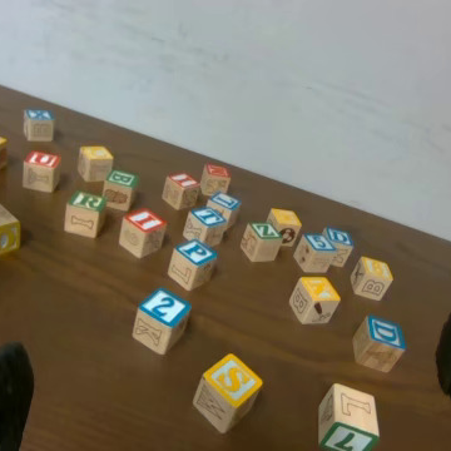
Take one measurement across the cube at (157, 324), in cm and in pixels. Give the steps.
Real size ≈ 4.1 cm
Edge pixels: (146, 345), (174, 295)
Size in pixels = √((174 − 146)² + (345 − 295)²) = 57 px
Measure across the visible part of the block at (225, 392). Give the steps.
Real size ≈ 4.2 cm
Edge pixels: (203, 415), (250, 368)
Size in pixels = √((250 − 203)² + (415 − 368)²) = 66 px
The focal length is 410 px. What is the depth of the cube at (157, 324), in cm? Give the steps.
Distance = focal length × real size ÷ size in pixels = 410 × 4.1 ÷ 57 = 29.5 cm
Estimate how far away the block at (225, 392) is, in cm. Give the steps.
Distance = focal length × real size ÷ size in pixels = 410 × 4.2 ÷ 66 = 26.1 cm
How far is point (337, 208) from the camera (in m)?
0.59
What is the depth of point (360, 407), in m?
0.27
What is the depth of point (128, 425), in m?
0.24
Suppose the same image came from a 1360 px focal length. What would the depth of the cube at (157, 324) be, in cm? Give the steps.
Distance = focal length × real size ÷ size in pixels = 1360 × 4.1 ÷ 57 = 97.8 cm
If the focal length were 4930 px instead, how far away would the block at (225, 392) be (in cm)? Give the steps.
Distance = focal length × real size ÷ size in pixels = 4930 × 4.2 ÷ 66 = 313.7 cm
